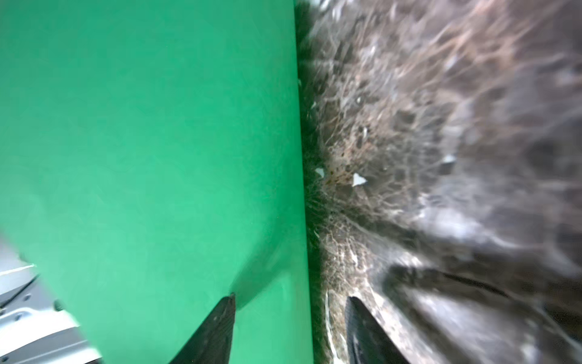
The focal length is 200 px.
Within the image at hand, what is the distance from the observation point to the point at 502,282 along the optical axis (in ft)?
0.203

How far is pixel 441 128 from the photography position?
0.069 metres

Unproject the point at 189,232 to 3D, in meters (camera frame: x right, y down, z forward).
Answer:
(-0.044, 0.019, 0.092)

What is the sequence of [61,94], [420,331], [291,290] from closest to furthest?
1. [61,94]
2. [420,331]
3. [291,290]

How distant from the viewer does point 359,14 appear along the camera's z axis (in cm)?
8.7

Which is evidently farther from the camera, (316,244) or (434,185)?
(316,244)

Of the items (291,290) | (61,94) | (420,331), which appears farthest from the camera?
(291,290)

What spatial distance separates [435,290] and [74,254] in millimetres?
138

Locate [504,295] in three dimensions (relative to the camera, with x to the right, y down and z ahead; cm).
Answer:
(6.6, 3.1, 6.2)

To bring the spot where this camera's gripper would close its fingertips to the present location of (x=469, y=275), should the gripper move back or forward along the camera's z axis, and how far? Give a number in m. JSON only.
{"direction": "back", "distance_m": 0.027}

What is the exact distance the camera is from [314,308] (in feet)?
0.506

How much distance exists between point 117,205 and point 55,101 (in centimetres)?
3.6

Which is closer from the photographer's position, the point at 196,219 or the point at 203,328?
the point at 203,328

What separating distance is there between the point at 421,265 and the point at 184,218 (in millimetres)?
101

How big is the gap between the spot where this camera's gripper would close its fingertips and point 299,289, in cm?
3.8

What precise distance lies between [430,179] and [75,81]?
0.126m

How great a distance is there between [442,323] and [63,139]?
151mm

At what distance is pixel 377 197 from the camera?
0.094 meters

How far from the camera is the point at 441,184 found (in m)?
0.071

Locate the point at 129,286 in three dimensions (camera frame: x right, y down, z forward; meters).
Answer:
(-0.065, 0.039, 0.085)

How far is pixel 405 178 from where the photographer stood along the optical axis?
0.268 feet

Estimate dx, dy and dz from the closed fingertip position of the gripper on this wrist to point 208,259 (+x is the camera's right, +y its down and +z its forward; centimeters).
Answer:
(-3.8, -1.9, 0.1)

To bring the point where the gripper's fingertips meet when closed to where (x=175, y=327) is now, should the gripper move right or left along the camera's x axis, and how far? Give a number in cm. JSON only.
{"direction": "left", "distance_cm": 5.2}

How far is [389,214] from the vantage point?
3.54 inches

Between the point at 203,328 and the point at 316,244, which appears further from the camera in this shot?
the point at 316,244

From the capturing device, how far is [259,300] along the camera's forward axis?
112mm

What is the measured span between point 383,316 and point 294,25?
0.496 ft
